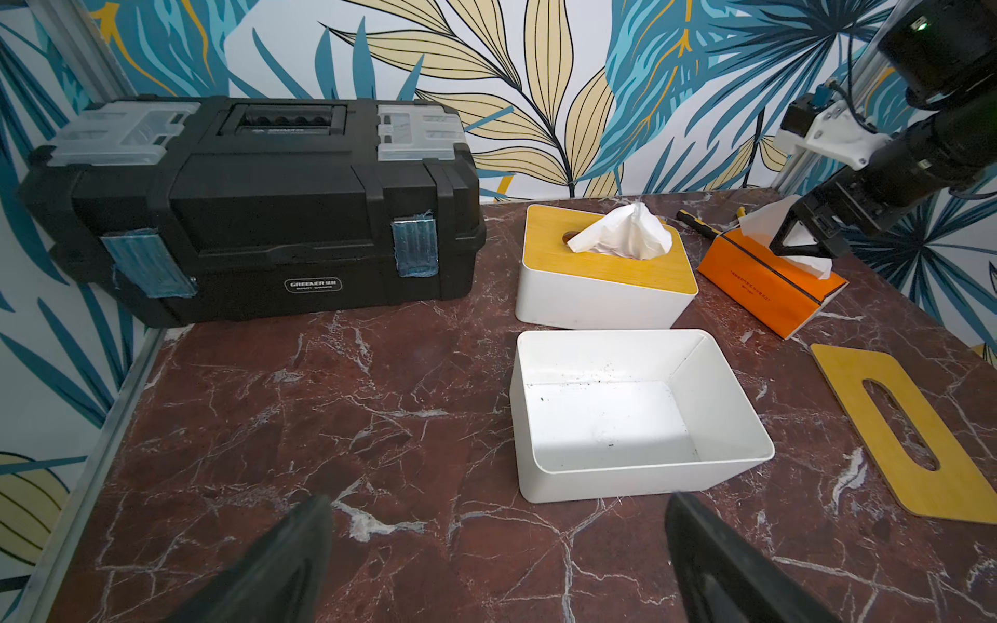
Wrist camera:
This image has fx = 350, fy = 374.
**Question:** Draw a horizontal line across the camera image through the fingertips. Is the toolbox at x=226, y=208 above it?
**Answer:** Yes.

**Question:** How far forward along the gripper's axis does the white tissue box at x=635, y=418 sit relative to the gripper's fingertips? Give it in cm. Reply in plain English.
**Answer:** Measured along the approach axis, the fingertips are short of the white tissue box at x=635, y=418 by 24.6 cm.

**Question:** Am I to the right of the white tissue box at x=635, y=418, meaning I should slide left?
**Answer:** no

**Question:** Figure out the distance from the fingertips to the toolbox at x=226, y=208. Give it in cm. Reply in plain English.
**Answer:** The gap between the jaw tips and the toolbox at x=226, y=208 is about 36.8 cm.

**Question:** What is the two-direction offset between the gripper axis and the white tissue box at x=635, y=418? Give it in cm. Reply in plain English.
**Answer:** The sideways and vertical offset from the gripper's axis to the white tissue box at x=635, y=418 is 16.0 cm right and 20.0 cm down.

